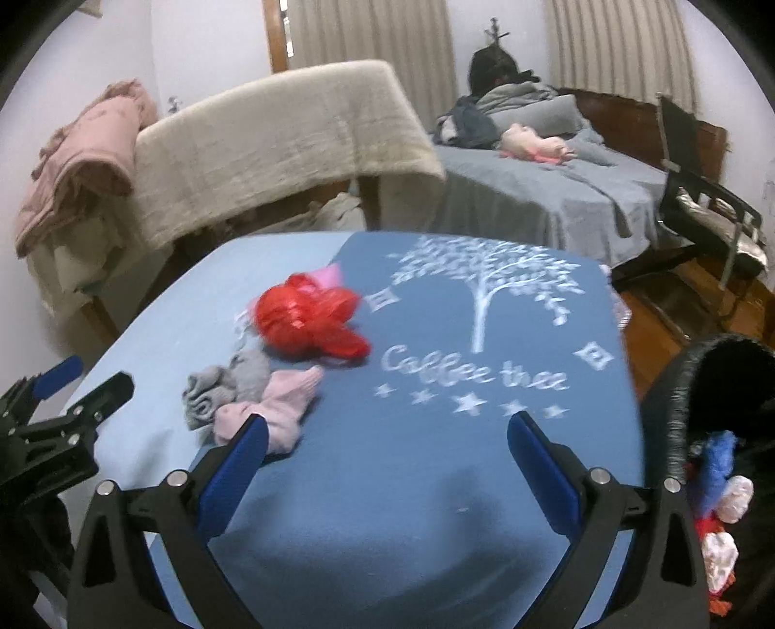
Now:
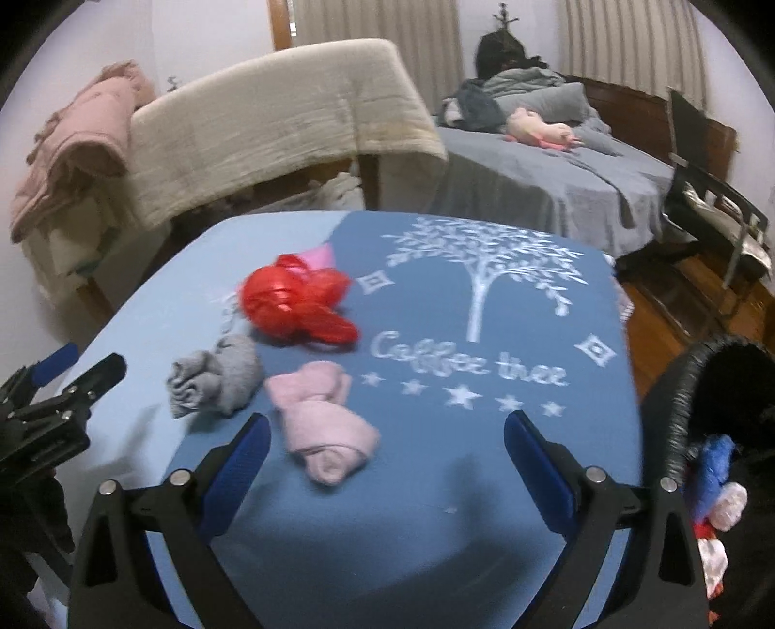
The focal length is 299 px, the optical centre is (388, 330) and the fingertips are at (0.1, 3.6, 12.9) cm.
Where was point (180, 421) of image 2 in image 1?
[195, 433]
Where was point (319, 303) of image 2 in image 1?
[331, 319]
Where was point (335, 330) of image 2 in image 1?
[347, 345]
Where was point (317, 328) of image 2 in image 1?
[329, 343]
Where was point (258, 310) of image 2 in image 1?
[271, 327]
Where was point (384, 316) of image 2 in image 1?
[392, 331]
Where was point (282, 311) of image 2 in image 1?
[295, 328]
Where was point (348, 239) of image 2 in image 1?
[354, 259]
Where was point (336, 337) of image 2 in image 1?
[348, 352]
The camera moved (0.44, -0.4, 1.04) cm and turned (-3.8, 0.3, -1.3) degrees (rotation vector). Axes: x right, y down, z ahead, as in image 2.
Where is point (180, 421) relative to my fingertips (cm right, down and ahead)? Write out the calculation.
In image 1: (195, 433)
Lens distortion: too large to triangulate
Depth ≈ 17.1 cm
Right of the camera ≈ -15.2 cm
Down from the camera ≈ 6.6 cm
Offset = (right, down, depth) - fingertips = (-15.2, 6.6, 17.1) - (0.1, 3.6, 12.9) = (-15.3, 3.0, 4.2) cm
Between the fingers? no
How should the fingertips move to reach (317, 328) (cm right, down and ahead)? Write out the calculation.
In image 1: (329, 343)
Lens distortion: small
With the camera's turn undone = (329, 343) rotated by (3.8, -0.3, 1.3) degrees = (327, 322)
Disparity in x = 327 - 317 = 10 px
Pixels from centre = 327 - 388 = -61 px
Depth = (focal length × move right - pixels from centre × move ahead) / disparity = (299 × 0.44 - (-61) × 1.04) / 10 = (131.56 - (-63.44)) / 10 = 195 / 10 = 19.5 cm
Right of the camera = (x - centre x) × depth / focal length = (317 - 388) × 19.5 / 299 = -4.6 cm
Down from the camera = (y - centre y) × depth / focal length = (328 - 330) × 19.5 / 299 = -0.1 cm
Offset = (right, down, depth) - fingertips = (-4.6, -0.1, 19.5) - (0.1, 3.6, 12.9) = (-4.7, -3.7, 6.6) cm
Between the fingers? no
